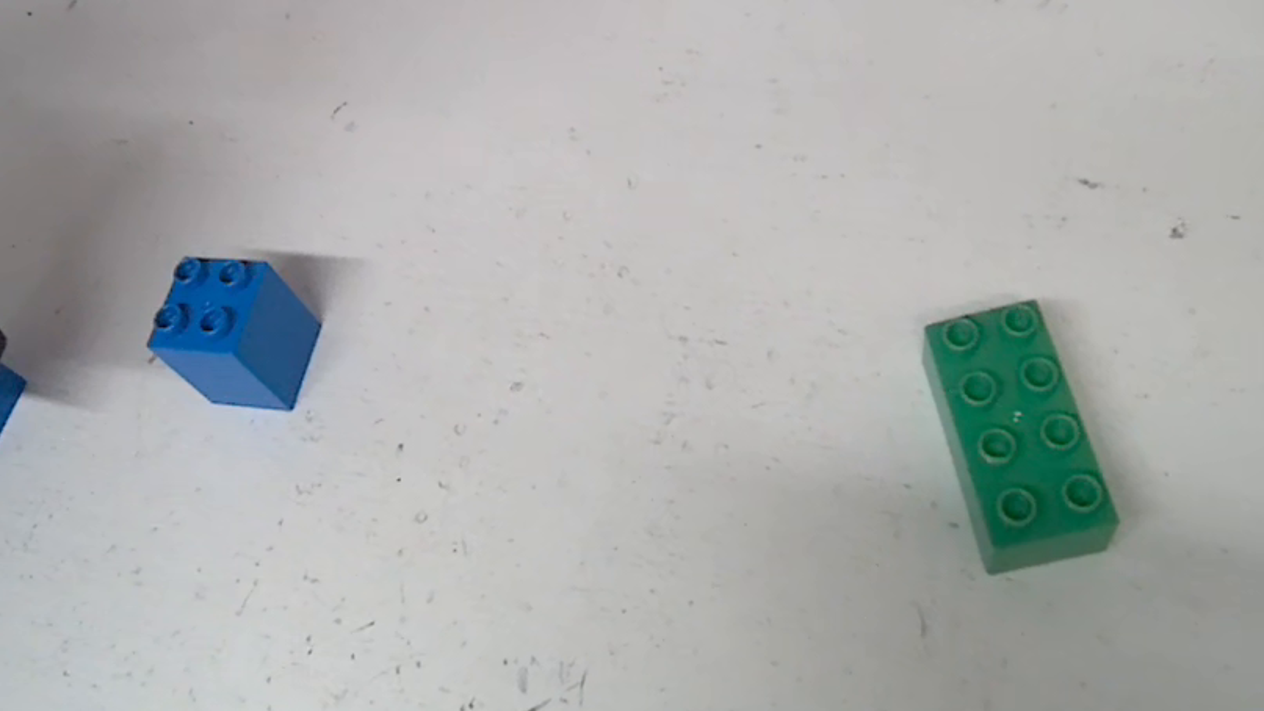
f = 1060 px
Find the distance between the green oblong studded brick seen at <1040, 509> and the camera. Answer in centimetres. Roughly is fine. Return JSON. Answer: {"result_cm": 27}
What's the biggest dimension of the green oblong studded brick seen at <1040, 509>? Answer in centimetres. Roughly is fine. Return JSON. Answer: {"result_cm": 7}
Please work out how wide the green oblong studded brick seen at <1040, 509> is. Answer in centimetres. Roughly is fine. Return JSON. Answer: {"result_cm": 3}
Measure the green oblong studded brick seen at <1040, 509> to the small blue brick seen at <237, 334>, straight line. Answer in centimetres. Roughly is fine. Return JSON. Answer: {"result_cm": 24}
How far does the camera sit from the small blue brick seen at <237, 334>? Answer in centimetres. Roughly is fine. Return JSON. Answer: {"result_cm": 33}
